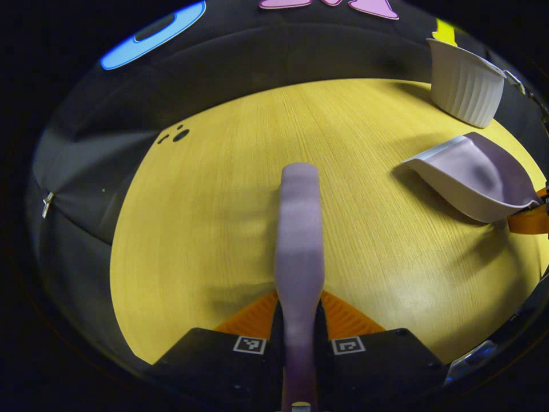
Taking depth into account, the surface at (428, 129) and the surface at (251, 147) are 31.3 centimeters apart.
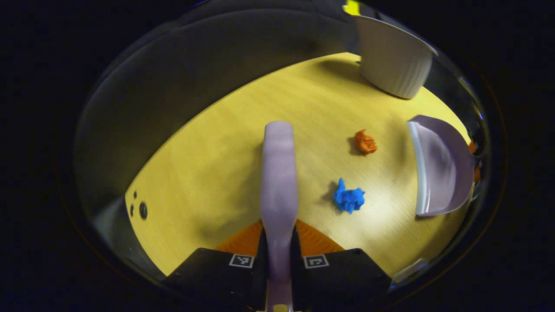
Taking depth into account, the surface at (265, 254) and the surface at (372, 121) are 26.6 centimeters apart.
